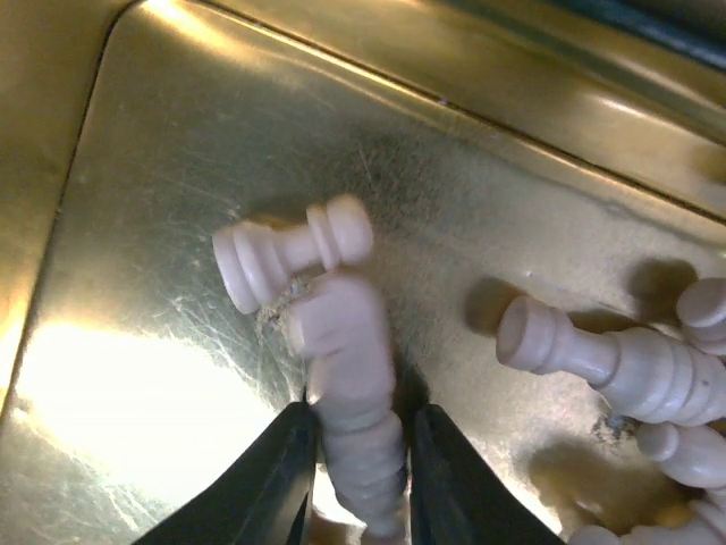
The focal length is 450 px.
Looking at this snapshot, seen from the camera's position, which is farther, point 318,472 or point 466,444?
point 318,472

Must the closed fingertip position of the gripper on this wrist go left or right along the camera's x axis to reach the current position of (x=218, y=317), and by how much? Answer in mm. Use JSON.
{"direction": "left", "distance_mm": 32}

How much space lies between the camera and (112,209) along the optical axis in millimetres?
90

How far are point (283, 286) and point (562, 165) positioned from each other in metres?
0.06

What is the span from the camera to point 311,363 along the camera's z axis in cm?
8.7

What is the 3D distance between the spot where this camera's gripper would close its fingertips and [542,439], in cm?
3.9

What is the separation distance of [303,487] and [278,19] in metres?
0.09

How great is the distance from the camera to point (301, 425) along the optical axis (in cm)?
7.8

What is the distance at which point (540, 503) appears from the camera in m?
0.10

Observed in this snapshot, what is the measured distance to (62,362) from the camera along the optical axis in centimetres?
9.5

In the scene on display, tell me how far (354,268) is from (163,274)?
0.04m

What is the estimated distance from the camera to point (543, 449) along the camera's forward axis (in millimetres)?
98

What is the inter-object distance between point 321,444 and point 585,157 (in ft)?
0.26

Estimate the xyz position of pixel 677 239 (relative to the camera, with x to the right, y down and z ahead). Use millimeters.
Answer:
(65, -6, 90)

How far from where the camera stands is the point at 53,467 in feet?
0.33

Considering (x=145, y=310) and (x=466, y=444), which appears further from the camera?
(x=145, y=310)

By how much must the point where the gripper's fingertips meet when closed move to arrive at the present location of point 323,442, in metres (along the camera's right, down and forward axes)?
(-0.009, 0.002, -0.006)

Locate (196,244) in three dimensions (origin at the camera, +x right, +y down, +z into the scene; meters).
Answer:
(-0.034, -0.005, 0.091)

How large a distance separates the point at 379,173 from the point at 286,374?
0.05m

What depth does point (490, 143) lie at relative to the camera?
0.286 feet

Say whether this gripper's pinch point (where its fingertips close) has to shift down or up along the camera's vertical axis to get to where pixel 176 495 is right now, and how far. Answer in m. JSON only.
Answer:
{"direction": "down", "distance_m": 0.019}

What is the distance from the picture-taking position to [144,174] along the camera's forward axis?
8.8 centimetres

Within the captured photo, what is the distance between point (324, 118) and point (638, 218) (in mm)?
66

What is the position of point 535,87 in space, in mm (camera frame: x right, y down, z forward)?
(33, -35, 84)
